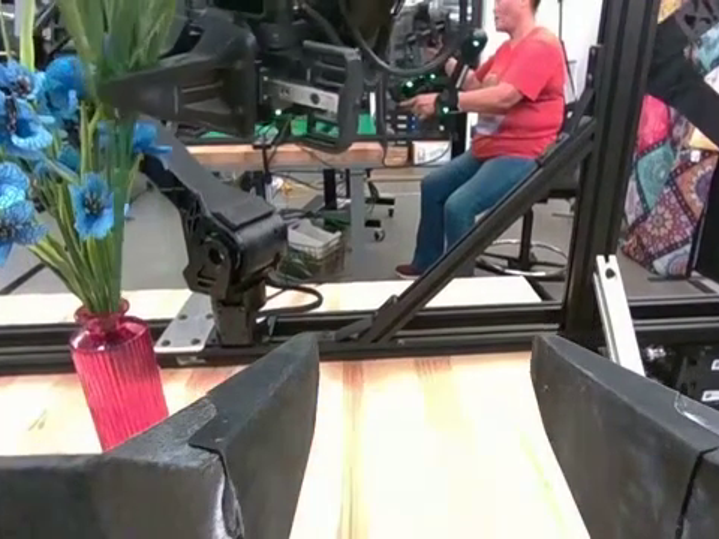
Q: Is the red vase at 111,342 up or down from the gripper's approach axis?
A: Down.
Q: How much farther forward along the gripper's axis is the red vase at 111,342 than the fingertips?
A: Approximately 8.1 in.
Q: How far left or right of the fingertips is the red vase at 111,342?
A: 7.9 in to the left.
